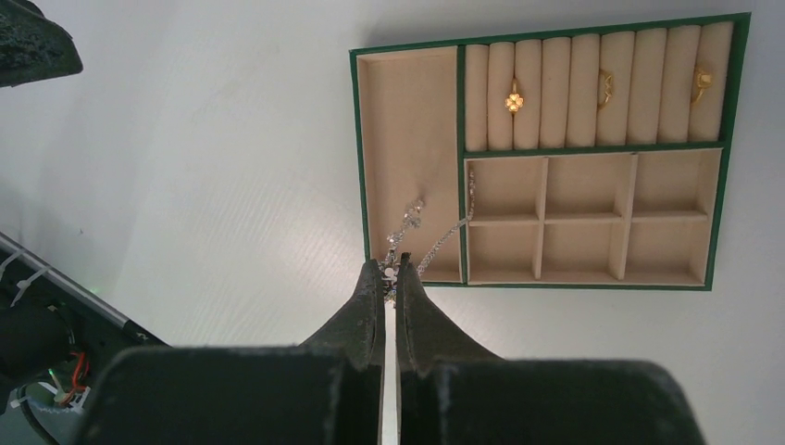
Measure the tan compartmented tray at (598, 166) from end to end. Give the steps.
Actual size ≈ 21.4 cm
Edges: (361, 179), (729, 151)
Apparent size = √((729 - 361)² + (179 - 151)²) = 369 px
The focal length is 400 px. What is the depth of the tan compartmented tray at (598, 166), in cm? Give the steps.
Distance from the camera = focal length · actual size / apparent size = 400 · 21.4 / 369 = 23.2 cm
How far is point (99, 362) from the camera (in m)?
0.362
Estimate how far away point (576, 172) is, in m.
0.250
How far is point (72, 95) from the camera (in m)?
0.310
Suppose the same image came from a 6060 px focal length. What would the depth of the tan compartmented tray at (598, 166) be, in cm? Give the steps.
Distance from the camera = focal length · actual size / apparent size = 6060 · 21.4 / 369 = 351.4 cm
